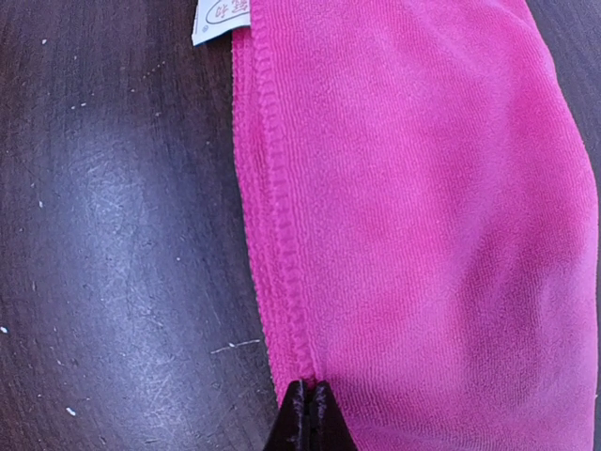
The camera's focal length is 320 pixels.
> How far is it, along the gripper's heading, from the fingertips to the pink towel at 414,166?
0.034 m more.
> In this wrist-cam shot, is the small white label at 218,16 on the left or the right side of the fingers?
Left for the small white label at 218,16.
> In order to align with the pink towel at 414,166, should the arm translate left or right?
Right, as far as I can tell.
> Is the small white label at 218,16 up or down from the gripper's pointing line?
You'd move up.
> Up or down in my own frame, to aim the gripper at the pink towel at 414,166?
Move the gripper up.
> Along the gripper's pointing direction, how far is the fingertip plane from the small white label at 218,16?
That'd be 0.059 m.
